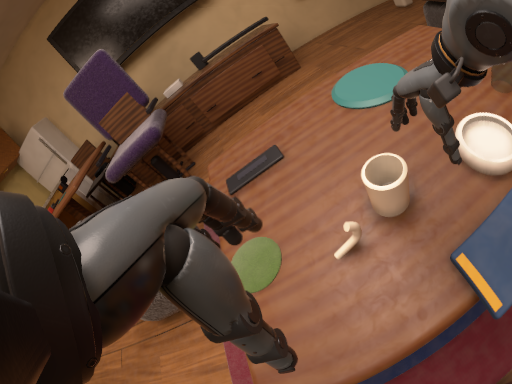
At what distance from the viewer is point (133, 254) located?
6.1 centimetres

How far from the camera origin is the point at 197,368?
87.2 cm

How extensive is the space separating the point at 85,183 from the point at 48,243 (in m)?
3.464

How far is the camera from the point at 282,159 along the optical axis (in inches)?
29.63

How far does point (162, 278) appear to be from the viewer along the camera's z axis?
72 mm

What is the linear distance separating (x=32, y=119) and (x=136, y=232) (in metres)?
4.030

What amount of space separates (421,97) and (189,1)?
2.840m

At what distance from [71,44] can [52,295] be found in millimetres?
3262

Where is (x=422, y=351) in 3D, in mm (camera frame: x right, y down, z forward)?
(499, 478, 475)

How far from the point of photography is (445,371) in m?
0.393

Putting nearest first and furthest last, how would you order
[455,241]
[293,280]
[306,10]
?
[455,241] → [293,280] → [306,10]

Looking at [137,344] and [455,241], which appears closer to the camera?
[455,241]

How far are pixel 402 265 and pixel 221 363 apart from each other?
0.878m

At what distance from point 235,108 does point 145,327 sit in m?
2.118

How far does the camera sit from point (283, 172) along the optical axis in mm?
711

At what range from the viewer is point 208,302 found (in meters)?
0.083

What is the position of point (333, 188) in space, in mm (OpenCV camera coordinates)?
(191, -9, 566)

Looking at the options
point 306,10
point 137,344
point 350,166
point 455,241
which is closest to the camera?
point 455,241

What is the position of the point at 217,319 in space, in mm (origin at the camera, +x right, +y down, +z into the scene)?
(-16, 52, 87)

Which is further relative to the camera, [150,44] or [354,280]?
[150,44]

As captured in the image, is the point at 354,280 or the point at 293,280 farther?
the point at 293,280

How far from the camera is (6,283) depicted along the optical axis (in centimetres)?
2.5

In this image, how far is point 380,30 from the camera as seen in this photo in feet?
6.237
